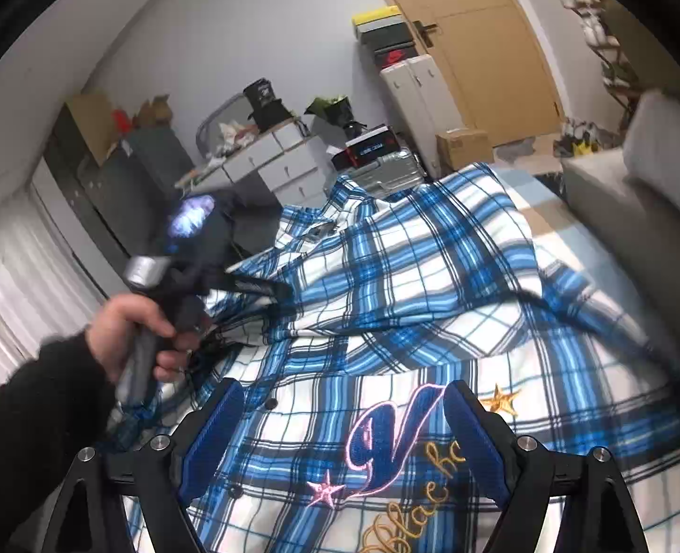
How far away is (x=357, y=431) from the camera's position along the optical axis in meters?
0.160

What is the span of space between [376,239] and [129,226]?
7.361 ft

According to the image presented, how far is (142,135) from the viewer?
1440 mm

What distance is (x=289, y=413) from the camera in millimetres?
196

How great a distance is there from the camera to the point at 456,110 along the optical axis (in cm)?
110.6

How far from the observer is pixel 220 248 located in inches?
9.52

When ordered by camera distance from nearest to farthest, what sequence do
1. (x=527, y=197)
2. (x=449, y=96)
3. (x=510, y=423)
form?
(x=510, y=423), (x=527, y=197), (x=449, y=96)

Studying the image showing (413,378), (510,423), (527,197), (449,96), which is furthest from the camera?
(449,96)

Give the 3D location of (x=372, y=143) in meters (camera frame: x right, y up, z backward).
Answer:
(0.135, 0.577, -1.157)

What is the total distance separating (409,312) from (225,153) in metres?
1.692

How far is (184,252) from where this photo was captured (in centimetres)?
21.6

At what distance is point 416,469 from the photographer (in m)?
0.122

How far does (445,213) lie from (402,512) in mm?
266

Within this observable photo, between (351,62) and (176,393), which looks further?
(351,62)

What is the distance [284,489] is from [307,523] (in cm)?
3.1

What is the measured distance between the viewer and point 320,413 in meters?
0.185

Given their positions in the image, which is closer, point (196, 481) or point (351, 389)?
point (196, 481)

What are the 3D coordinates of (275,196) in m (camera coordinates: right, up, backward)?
(-0.395, 0.491, -1.703)

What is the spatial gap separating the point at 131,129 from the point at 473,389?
247.1cm

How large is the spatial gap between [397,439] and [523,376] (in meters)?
0.081

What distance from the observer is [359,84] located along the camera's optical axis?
4.812 ft

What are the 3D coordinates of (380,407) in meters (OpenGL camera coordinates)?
(0.025, -0.082, -0.167)

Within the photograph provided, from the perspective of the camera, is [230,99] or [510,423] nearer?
[510,423]
